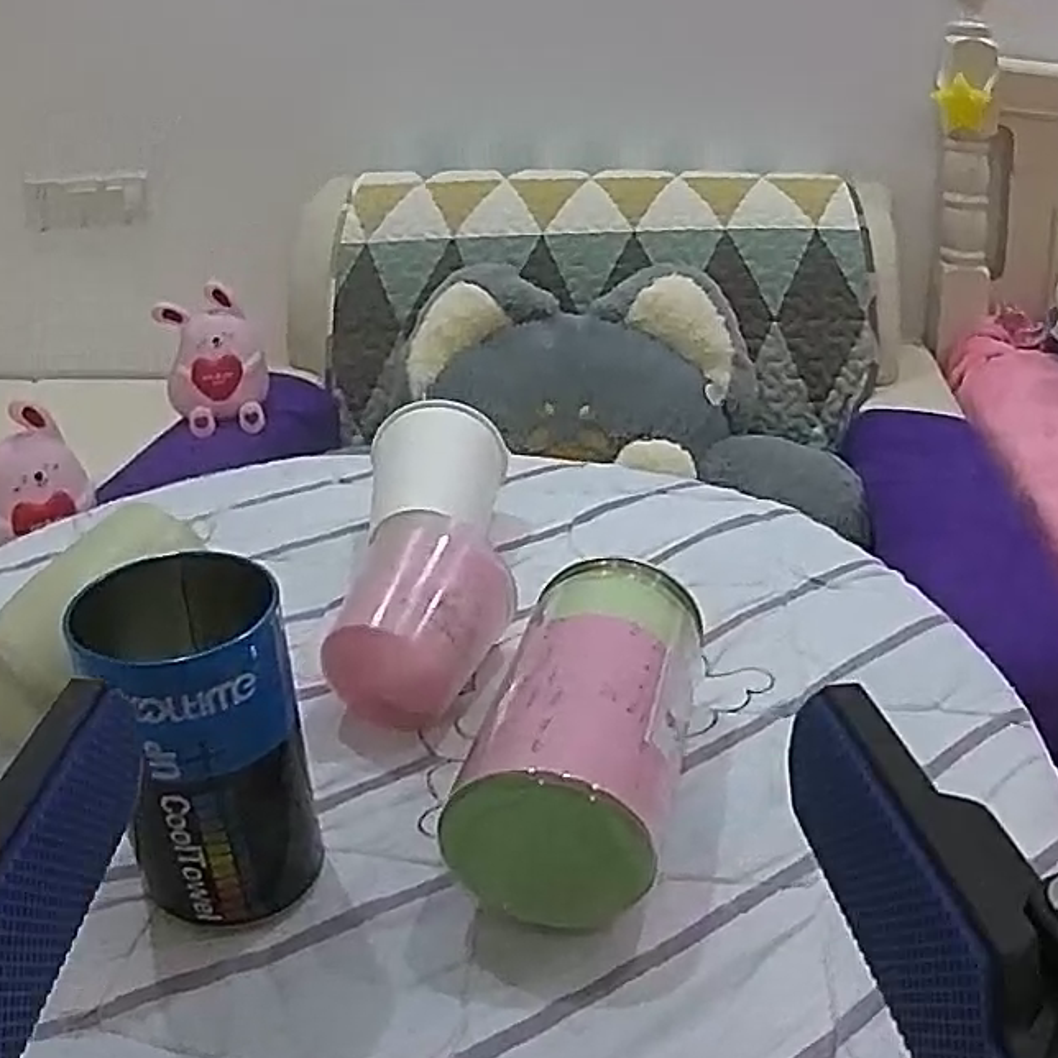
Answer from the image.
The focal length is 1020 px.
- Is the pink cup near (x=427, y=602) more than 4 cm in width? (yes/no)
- yes
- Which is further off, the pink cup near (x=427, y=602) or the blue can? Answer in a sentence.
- I'd go with the pink cup.
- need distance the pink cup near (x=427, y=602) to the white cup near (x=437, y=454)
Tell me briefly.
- About 12.7 cm.
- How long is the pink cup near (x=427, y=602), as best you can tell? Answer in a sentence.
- It's about 8.8 cm long.
